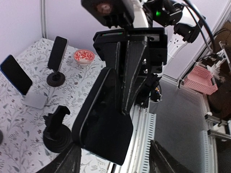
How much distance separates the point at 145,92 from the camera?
22.85 inches

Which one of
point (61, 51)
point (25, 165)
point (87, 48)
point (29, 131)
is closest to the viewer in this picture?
point (25, 165)

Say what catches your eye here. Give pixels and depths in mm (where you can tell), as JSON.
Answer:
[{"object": "propped phone", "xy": [58, 48], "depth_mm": 465}, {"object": "blue-edged phone", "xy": [15, 79], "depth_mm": 323}, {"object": "phone stand", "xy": [57, 135]}]

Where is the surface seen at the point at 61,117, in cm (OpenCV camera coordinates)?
(-11.5, 7.3, 24.6)

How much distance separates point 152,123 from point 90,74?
0.39 m

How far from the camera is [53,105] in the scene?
1.515 feet

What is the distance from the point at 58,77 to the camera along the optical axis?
0.55m

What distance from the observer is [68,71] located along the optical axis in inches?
23.68

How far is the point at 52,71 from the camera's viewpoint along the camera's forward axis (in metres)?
0.58

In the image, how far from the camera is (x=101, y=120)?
3.64 inches

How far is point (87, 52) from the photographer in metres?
0.67

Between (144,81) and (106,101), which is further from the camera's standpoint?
(144,81)

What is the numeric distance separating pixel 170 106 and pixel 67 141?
52.6cm

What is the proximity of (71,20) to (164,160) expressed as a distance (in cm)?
81.3

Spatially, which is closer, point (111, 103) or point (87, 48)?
point (111, 103)

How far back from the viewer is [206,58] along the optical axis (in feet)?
1.86

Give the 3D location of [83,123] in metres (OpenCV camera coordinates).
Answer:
(-0.019, 0.024, 0.073)

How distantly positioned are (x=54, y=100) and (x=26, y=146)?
0.736 ft
